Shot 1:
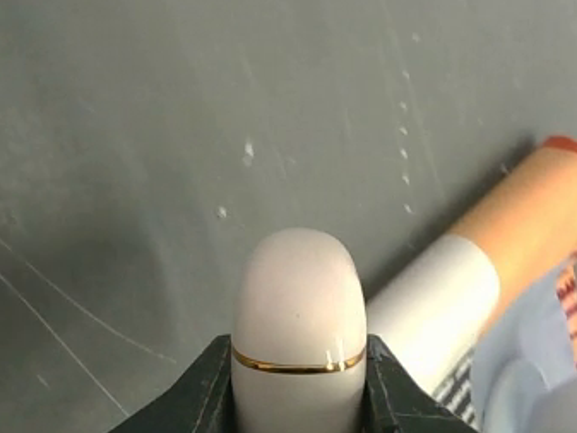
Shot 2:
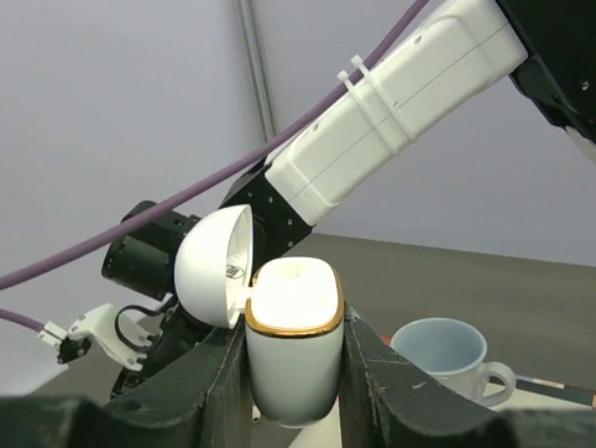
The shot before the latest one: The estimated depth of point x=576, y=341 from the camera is 13.4 inches.
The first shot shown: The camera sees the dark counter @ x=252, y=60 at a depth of 7.4 inches.
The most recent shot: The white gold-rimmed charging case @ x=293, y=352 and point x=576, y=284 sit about 26.9 inches from each other.
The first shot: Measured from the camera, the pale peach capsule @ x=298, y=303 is 4.1 inches away.
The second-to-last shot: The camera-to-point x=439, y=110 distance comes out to 10.3 inches.
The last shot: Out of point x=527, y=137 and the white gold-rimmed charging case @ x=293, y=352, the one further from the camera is point x=527, y=137.
